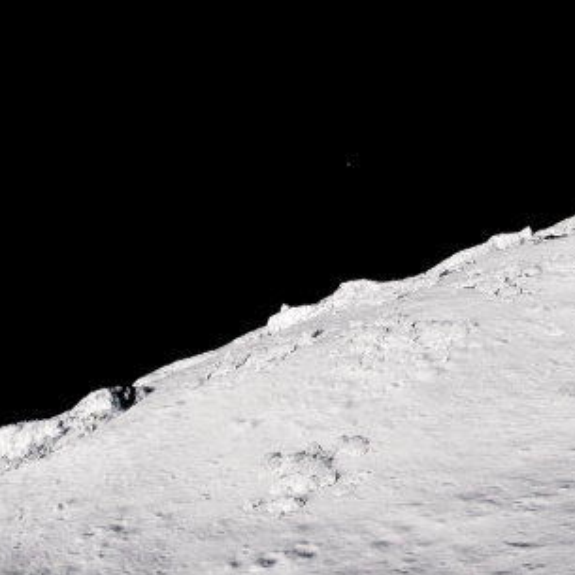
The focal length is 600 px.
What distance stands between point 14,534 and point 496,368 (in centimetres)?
2140

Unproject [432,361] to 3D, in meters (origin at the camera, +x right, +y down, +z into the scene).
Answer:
(7.15, 3.49, 30.43)

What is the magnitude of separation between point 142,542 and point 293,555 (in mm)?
6391

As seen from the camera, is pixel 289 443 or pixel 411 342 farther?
pixel 411 342

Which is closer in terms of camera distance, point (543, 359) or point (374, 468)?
point (374, 468)

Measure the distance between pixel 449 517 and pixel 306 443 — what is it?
30.3 feet

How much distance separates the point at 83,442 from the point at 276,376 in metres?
12.2

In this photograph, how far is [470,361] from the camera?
29145 mm

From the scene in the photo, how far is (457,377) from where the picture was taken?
27.9m

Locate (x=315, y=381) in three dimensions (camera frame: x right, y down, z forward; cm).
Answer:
(149, 483, 3272)

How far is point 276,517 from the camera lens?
20698mm

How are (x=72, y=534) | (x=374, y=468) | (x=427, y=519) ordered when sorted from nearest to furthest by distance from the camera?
(x=427, y=519), (x=374, y=468), (x=72, y=534)

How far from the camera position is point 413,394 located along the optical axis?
27659 millimetres

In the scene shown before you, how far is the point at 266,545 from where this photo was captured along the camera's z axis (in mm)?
19038

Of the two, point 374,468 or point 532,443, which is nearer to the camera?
point 532,443

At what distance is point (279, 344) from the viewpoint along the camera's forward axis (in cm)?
4259

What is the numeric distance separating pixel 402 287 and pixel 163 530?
29503 millimetres

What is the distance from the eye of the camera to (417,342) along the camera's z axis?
33245mm

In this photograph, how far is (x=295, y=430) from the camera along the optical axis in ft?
91.2

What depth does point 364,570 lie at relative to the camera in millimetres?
16000

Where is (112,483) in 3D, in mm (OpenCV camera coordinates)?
(-7896, 8669, 28454)

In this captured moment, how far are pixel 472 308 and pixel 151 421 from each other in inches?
784

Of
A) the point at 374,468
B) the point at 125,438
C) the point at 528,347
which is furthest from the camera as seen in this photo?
the point at 125,438
